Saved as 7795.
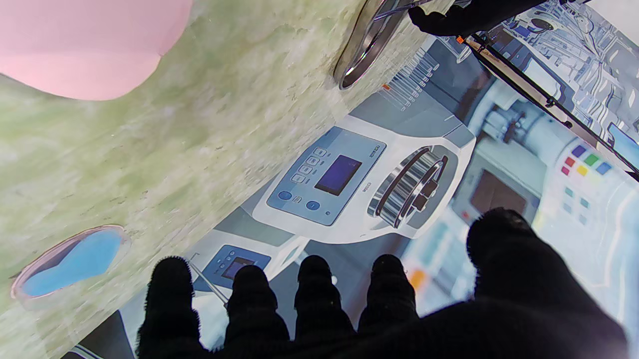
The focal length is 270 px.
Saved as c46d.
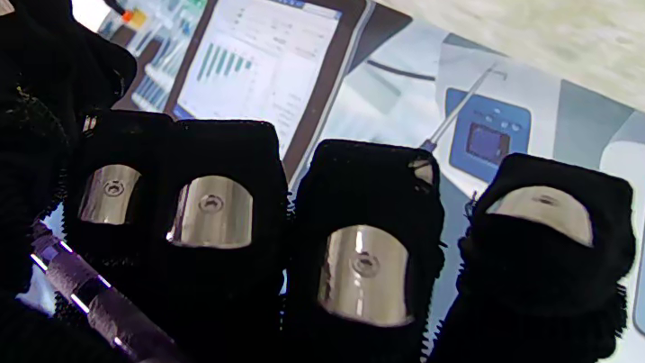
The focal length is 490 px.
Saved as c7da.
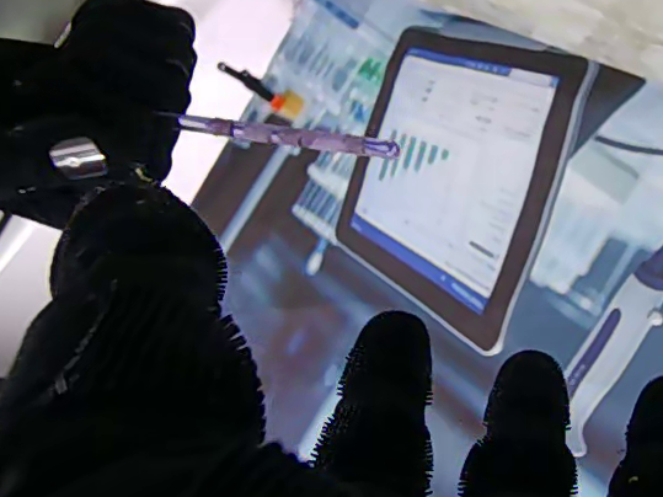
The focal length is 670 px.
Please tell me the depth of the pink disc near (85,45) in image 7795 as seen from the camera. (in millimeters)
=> Approx. 121 millimetres
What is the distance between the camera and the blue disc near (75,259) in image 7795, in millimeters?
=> Approx. 232 millimetres
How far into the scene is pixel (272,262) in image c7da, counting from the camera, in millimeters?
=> Approx. 1139 millimetres
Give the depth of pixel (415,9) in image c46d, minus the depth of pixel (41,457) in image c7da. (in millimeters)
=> 564 millimetres
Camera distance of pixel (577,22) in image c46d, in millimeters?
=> Approx. 437 millimetres
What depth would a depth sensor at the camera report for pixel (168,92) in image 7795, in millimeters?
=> Approx. 186 millimetres
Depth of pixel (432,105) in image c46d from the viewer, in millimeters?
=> Approx. 703 millimetres
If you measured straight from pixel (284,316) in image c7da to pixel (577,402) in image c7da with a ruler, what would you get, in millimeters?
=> Approx. 522 millimetres
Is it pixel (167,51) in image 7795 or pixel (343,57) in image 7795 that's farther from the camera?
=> Pixel (343,57) in image 7795
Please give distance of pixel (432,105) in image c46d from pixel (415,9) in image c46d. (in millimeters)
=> Approx. 134 millimetres
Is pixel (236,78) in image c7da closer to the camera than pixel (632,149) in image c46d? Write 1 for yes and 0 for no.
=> 0
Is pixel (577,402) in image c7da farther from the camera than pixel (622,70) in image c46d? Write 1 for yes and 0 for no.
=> 1
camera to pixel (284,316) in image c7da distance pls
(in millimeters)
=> Approx. 1074 millimetres
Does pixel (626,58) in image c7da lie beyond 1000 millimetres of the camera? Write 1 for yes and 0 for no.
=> 0
